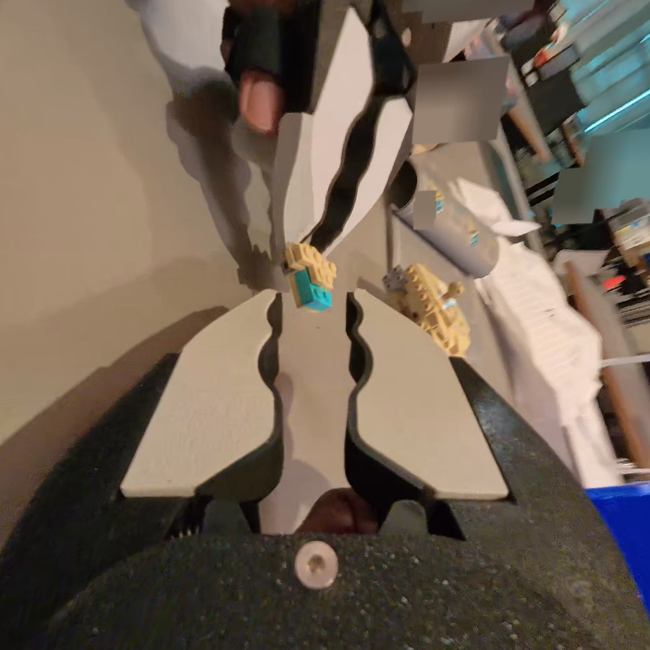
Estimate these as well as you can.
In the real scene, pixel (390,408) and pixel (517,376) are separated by 35.4 cm, point to point.
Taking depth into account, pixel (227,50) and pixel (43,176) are 12.0 cm apart.
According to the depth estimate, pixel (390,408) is 8.0 cm from the camera.
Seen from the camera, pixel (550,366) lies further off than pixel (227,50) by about 19.5 cm.
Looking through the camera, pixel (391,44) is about 15.3 cm away.
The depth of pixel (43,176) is 13.1 cm.
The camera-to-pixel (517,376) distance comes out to 37.9 cm.
